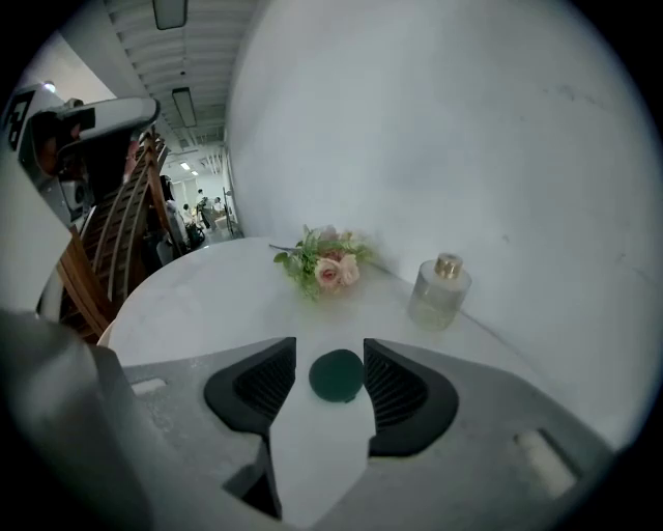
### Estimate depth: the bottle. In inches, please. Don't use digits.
Six inches.

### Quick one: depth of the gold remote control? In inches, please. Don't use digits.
No gold remote control in view.

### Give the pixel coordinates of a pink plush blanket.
Not in view.

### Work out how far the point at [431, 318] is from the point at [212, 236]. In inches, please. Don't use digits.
One hundred seventy-three inches.

